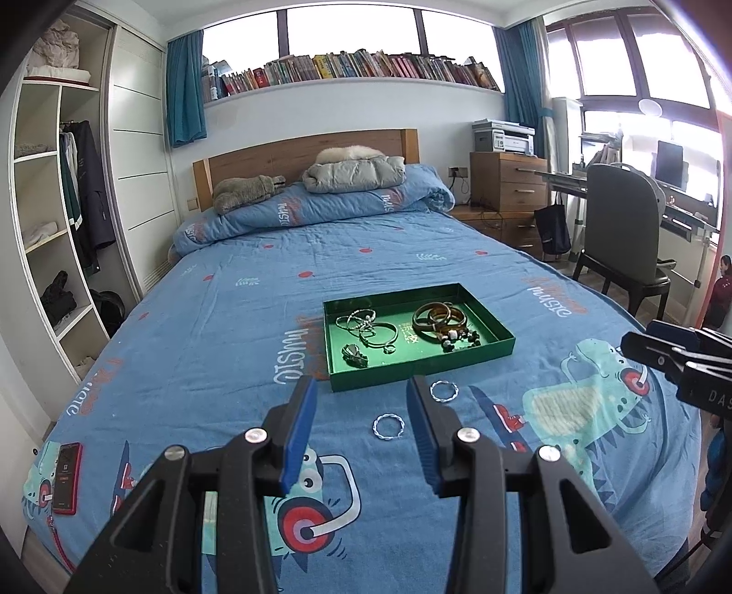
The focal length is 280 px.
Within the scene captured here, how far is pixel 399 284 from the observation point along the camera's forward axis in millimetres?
687

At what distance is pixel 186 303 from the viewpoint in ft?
2.35

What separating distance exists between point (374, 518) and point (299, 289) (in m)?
0.57

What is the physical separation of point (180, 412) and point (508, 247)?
1.08 meters

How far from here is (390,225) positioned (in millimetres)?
1250

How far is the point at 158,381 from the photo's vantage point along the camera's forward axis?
0.42 metres

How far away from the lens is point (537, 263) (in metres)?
0.75

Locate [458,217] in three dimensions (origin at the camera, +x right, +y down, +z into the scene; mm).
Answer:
(624, -585, 1682)

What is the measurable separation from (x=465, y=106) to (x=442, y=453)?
236.5 cm

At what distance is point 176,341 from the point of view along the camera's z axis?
54.2 cm

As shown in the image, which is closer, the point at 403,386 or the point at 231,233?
the point at 403,386

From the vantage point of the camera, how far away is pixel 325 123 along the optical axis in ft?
5.22

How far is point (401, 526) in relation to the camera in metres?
0.22

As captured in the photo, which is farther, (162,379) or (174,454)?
(162,379)

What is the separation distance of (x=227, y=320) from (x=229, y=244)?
0.82m

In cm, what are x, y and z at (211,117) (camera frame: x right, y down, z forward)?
(-104.3, -132.1, 140.2)

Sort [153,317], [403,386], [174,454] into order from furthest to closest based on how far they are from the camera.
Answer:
1. [153,317]
2. [403,386]
3. [174,454]

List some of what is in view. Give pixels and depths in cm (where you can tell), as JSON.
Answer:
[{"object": "green tray", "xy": [504, 339], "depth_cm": 43.2}, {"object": "red phone", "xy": [65, 471]}, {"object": "wardrobe", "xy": [60, 219]}, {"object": "folded duvet", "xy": [321, 206], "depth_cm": 135.5}, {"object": "chair", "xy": [626, 242]}]
